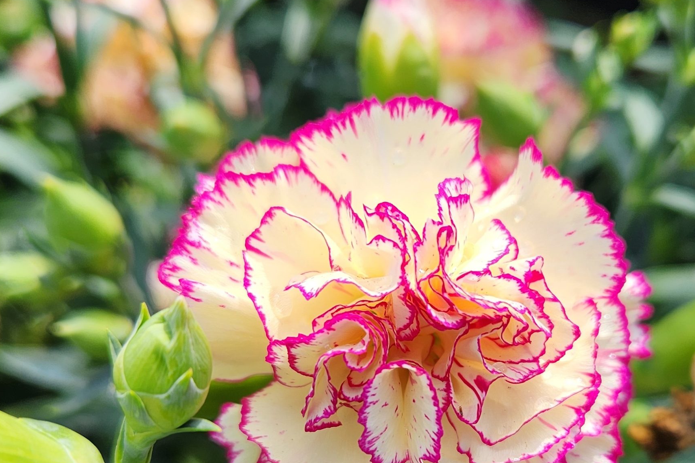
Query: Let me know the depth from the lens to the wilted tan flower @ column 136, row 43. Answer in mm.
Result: Roughly 186 mm.
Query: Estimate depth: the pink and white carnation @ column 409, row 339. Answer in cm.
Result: The pink and white carnation @ column 409, row 339 sits about 10.3 cm away.
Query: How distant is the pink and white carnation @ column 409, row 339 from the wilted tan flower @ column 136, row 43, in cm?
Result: approx 11.0 cm
